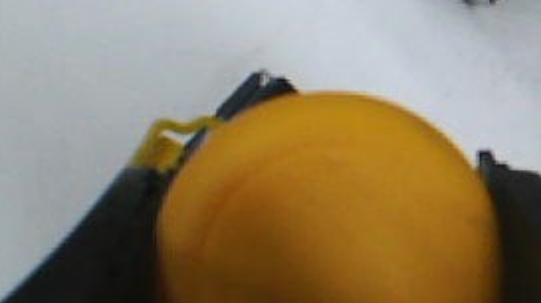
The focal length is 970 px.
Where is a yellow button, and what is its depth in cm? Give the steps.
Location: (329, 234)
Endpoints: (159, 282), (498, 282)
Size in the image = 498 - 159 = 339 px
True size ≈ 3.7 cm
Depth = focal length * true size / size in the image = 970 * 3.7 / 339 = 10.6 cm
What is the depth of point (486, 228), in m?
0.109
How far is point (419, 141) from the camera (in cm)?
11.0
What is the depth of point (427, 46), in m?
0.238
